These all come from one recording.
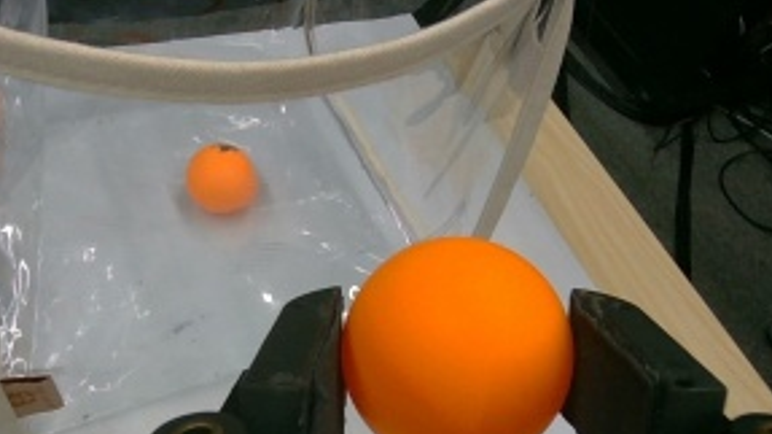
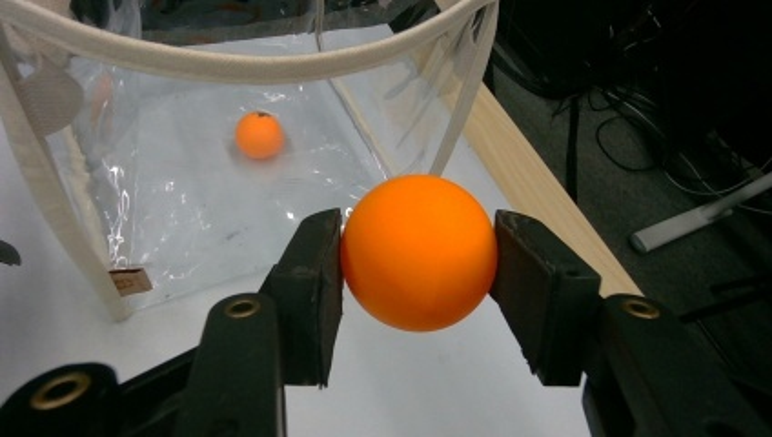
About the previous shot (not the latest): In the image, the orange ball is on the left.
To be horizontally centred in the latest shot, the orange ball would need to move right.
